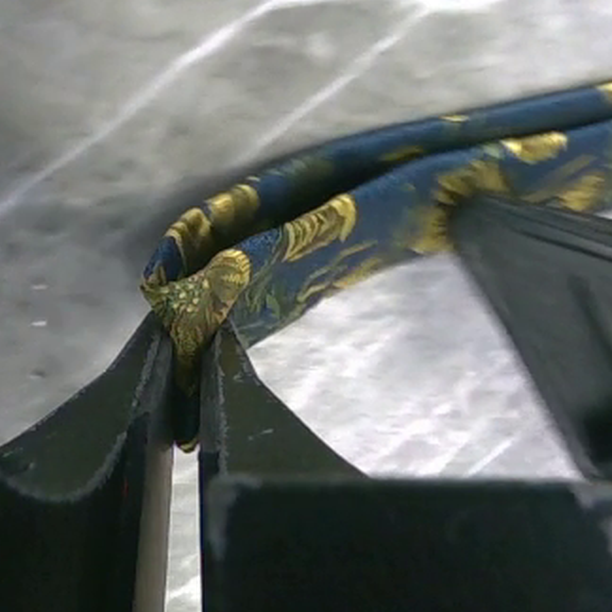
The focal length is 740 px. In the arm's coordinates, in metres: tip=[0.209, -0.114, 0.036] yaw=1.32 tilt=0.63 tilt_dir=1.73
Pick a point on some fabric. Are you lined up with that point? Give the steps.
Fabric: at (354, 206)
Going straight down, the gripper lands at: (129, 254)
Error right in the image ≈ 0.050 m
Error up in the image ≈ 0.007 m
Image right, in the arm's axes = (cos(yaw), sin(yaw)) = (cos(1.32), sin(1.32)) = (0.248, 0.969)
Image up, in the arm's axes = (-sin(yaw), cos(yaw)) = (-0.969, 0.248)
Move = error right · image right + error up · image up = 0.050 · (0.248, 0.969) + 0.007 · (-0.969, 0.248) = (0.006, 0.050) m
Goal = tip + move = (0.209, -0.114) + (0.006, 0.050) = (0.215, -0.064) m
Distance to move = √(0.006² + 0.050²) = 0.050 m
Lined up (within 0.02 m)? 0.050 ≥ 0.02, so no
